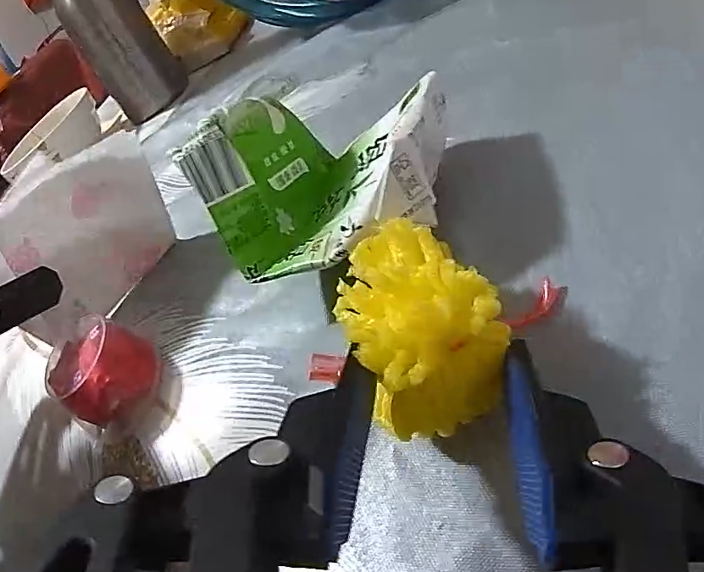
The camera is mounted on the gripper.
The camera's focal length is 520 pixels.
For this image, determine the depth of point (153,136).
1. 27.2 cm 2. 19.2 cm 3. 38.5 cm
3.
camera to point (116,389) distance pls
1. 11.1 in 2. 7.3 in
2.
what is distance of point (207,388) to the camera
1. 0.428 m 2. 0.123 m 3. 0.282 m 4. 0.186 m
4.
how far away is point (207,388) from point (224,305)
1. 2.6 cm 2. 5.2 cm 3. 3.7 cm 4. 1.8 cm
3.
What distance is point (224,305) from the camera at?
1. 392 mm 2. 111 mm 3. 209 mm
3.
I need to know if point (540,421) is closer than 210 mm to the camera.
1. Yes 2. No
1.
